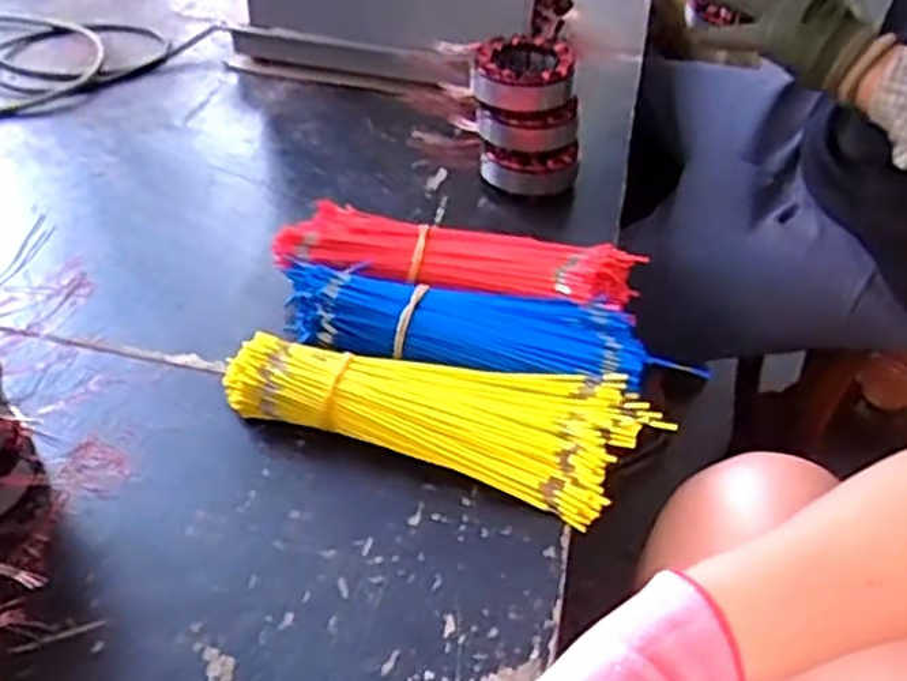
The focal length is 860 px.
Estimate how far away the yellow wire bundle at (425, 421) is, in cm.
55.2
